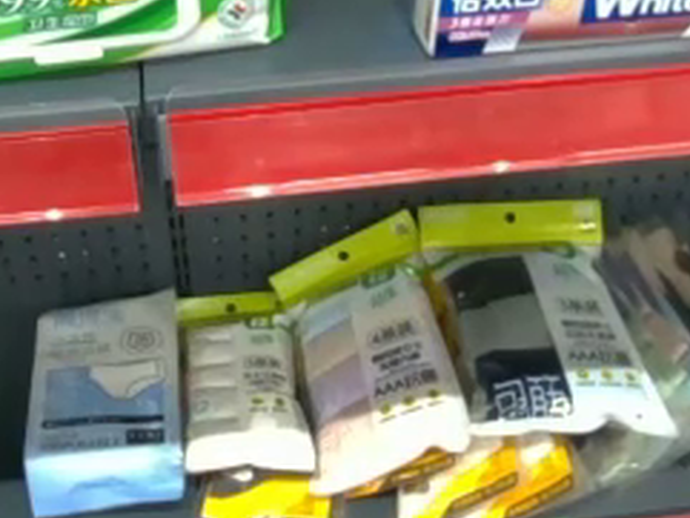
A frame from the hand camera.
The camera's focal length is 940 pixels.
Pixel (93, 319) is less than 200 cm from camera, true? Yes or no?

Yes

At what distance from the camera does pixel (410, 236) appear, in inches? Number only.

34.9

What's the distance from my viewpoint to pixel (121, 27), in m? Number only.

0.406

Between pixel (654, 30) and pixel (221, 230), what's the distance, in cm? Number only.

48.7

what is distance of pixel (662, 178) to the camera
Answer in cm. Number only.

95.5

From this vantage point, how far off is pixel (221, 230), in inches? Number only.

34.2

